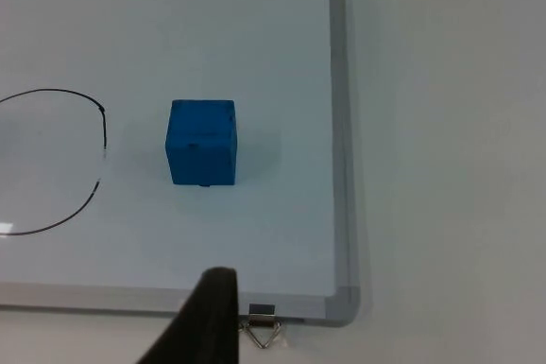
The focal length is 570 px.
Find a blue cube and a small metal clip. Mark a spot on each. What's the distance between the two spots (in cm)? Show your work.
Blue cube: at (202, 141), depth ≈ 42.4 cm
Small metal clip: at (263, 326), depth ≈ 39.3 cm
Gap in the image plane ≈ 13.4 cm
Depth gap = 42.4 - 39.3 = 3.1 cm
Total distance = √(gap in the image plane² + depth gap²) = √(13.4² + 3.1²) = 13.8 cm
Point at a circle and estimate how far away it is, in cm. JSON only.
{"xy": [36, 161], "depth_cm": 48.9}
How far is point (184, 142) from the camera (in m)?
0.423
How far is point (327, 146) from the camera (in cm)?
48.7
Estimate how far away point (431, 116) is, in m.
0.512
